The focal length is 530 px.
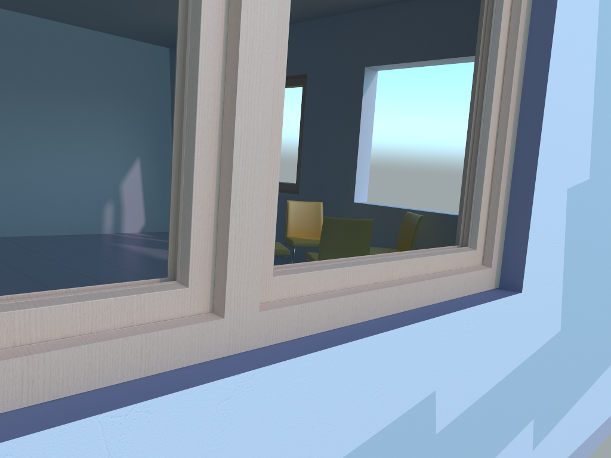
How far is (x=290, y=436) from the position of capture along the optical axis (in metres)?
0.86

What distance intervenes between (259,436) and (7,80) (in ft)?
20.6

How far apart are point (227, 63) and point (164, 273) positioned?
4078mm

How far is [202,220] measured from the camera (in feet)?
2.60

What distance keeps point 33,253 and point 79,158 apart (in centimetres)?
170

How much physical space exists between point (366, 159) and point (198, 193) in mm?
4439

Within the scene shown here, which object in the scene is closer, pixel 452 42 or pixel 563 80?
pixel 563 80

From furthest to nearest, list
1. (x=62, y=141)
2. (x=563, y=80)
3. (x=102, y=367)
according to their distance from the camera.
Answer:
(x=62, y=141) > (x=563, y=80) > (x=102, y=367)

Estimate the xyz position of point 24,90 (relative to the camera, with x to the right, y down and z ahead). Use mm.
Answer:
(-3166, -1564, 5967)

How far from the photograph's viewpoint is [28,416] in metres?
0.60

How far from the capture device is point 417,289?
1.20 meters

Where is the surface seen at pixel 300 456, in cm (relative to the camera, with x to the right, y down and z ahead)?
(-1, 38, 88)

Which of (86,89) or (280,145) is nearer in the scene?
(280,145)

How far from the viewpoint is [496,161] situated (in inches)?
56.6

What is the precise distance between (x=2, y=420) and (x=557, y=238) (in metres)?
1.51

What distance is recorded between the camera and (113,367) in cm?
69

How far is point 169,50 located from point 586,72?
6.60 m

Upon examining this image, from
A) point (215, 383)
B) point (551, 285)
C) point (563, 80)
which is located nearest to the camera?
point (215, 383)

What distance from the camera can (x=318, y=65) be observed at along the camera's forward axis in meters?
5.34

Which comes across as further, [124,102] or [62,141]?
[124,102]

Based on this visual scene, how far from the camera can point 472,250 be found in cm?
142

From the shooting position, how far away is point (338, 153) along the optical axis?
519 cm

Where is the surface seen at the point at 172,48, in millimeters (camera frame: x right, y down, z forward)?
(-1811, -2470, 7217)
